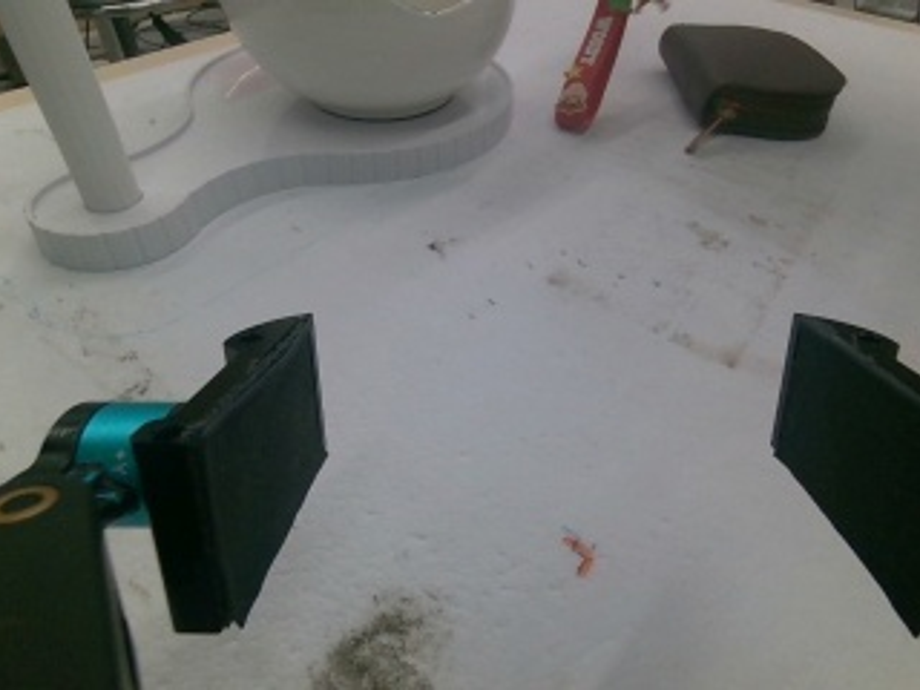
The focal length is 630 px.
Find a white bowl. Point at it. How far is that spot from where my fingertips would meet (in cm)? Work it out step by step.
Where the fingertips would meet: at (547, 386), depth ≈ 11.4 cm
White bowl: at (378, 58), depth ≈ 26.0 cm
Ahead = object depth − fingertip depth = 26.0 − 11.4 = 14.6 cm
Right of the fingertips ≈ -5.8 cm
Down from the fingertips ≈ -12.7 cm
Total distance = √(ahead² + right² + down²) = √(14.6² + (-5.8)² + (-12.7)²) = 20.2 cm
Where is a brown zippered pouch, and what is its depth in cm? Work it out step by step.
Location: (760, 84)
Edges: (667, 69), (838, 93)
Span in pixels = √((838 − 667)² + (93 − 69)²) = 173 px
Physical span ≈ 9.8 cm
Distance from the camera = focal length × physical span ÷ span in pixels = 630 × 9.8 ÷ 173 = 35.7 cm
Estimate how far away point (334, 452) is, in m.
0.175
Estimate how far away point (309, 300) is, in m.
0.223
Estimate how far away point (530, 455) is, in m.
0.179
